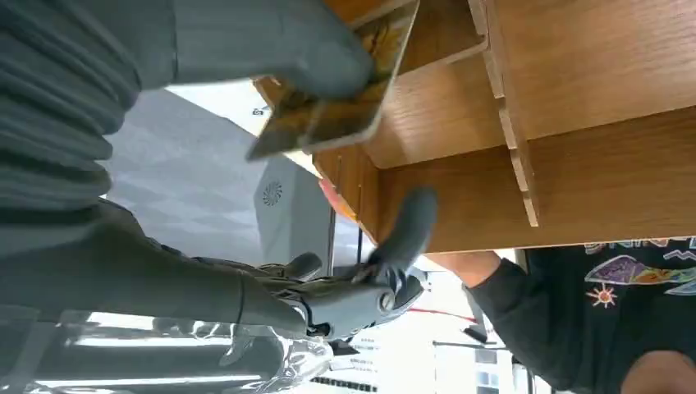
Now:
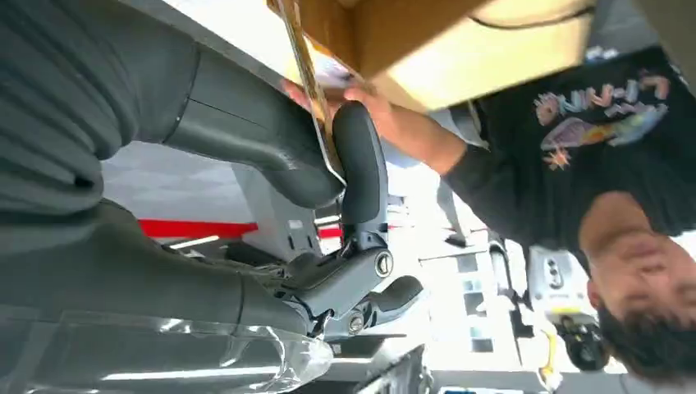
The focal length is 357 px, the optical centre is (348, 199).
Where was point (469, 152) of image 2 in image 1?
[502, 266]
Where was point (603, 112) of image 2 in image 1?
[661, 255]
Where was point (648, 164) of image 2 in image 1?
out of view
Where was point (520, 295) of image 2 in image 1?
out of view
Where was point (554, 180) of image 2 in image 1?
[595, 319]
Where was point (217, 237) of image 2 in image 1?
hidden
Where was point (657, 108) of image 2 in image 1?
out of view
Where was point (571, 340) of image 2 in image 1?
out of view
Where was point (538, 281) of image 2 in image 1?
out of view
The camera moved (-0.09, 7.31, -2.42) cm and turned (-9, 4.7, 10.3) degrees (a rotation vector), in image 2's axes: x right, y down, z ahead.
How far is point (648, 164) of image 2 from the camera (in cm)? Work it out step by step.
Match in image 1: out of view, so can't triangulate
Estimated depth ≈ 65.0 cm
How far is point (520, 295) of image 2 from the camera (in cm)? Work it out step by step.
Match in image 1: out of view, so can't triangulate
Estimated depth ≈ 174.0 cm
